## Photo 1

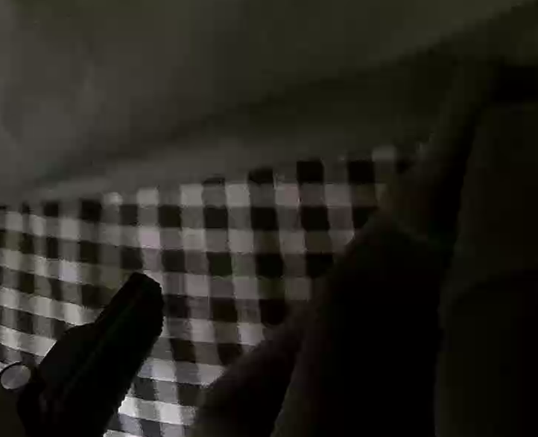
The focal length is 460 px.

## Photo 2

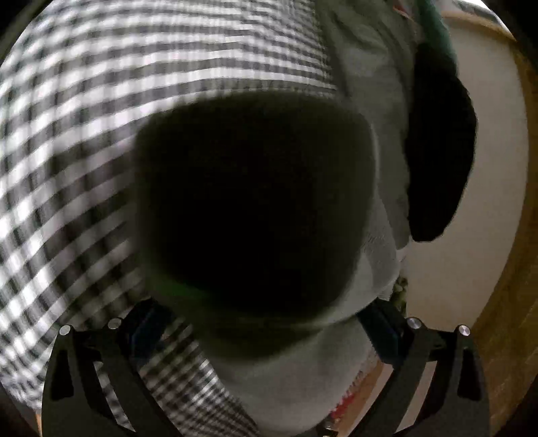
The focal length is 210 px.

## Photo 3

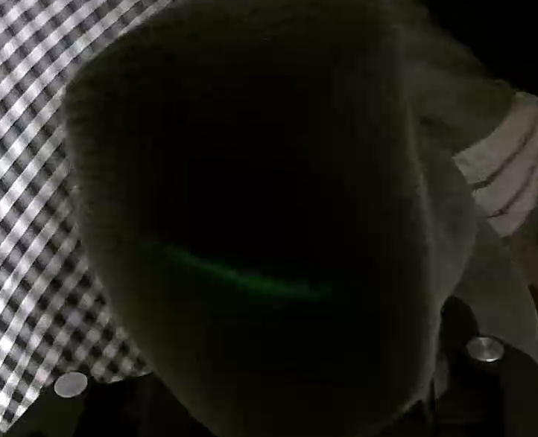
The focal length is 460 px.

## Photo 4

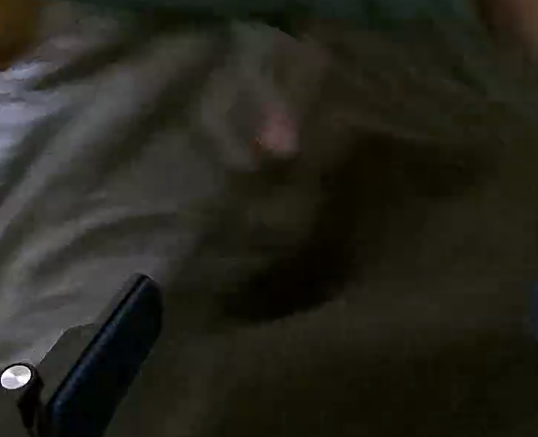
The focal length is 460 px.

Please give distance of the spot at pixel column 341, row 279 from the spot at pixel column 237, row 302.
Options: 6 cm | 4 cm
6 cm

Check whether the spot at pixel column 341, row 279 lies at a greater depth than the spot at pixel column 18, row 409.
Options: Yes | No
Yes

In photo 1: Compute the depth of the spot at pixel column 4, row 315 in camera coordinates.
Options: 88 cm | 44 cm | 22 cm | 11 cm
22 cm

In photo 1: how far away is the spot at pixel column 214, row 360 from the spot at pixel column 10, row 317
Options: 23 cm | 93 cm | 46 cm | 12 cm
12 cm

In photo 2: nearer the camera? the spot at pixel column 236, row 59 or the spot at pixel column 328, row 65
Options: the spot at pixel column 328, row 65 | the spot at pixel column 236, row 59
the spot at pixel column 236, row 59

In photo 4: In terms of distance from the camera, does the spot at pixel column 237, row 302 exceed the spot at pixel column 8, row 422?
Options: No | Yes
Yes

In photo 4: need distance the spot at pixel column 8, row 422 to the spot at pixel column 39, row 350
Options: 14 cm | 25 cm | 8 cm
25 cm

